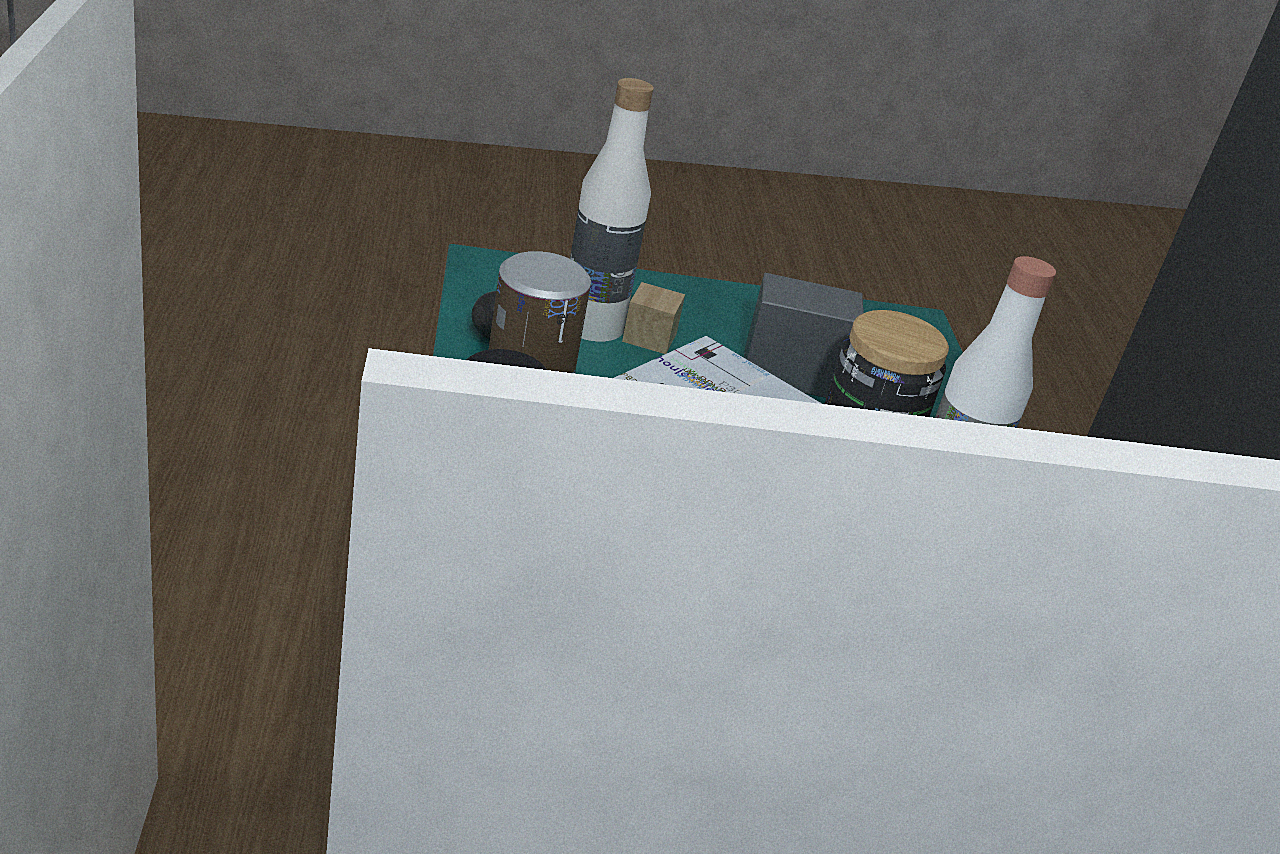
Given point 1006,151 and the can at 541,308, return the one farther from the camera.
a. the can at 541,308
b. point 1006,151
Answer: b
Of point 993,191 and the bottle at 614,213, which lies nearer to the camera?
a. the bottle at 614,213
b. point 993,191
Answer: a
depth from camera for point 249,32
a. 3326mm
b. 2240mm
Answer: a
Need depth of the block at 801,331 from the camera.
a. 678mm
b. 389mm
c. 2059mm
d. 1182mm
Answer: d
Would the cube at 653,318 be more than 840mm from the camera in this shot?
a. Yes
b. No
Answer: a
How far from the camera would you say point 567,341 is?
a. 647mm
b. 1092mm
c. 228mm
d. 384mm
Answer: b
